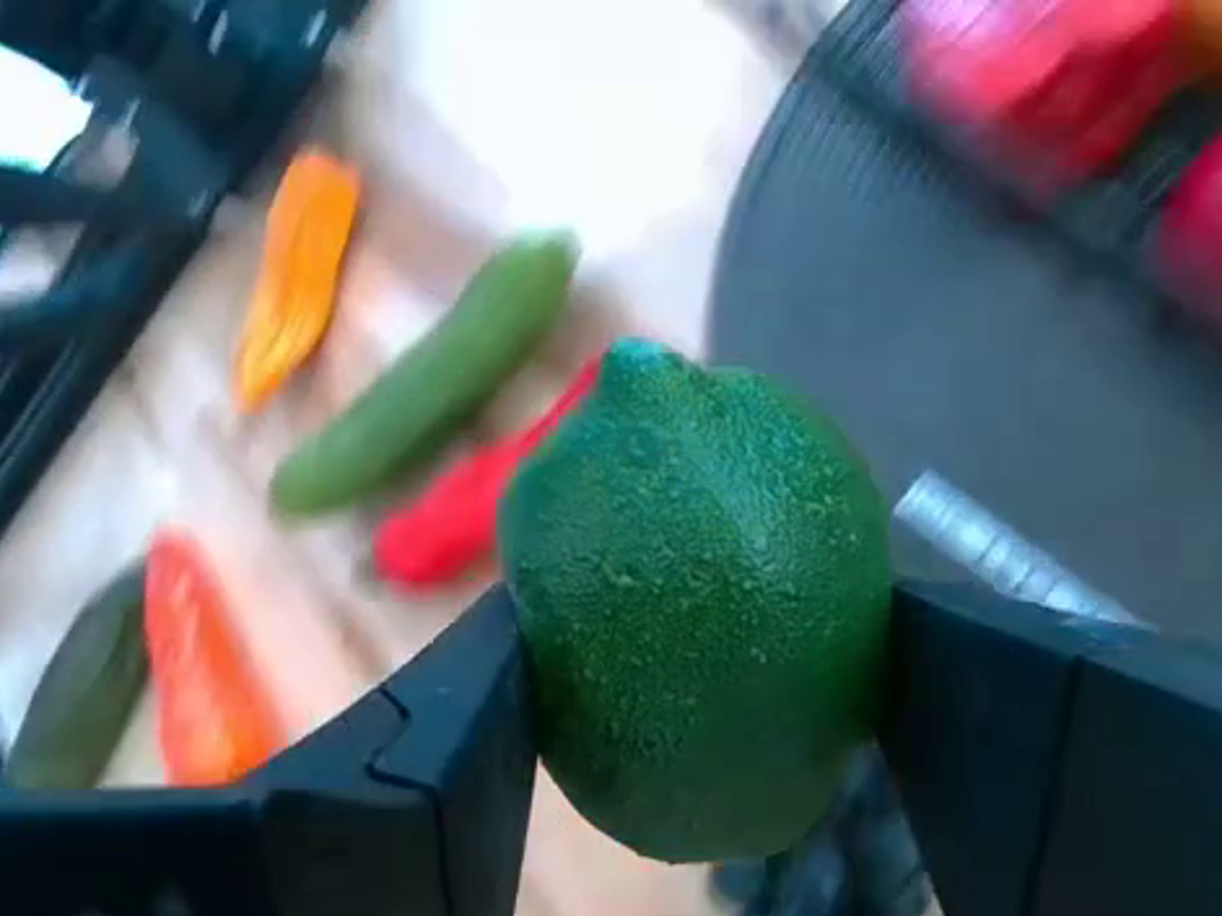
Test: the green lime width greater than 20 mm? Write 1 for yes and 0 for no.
1
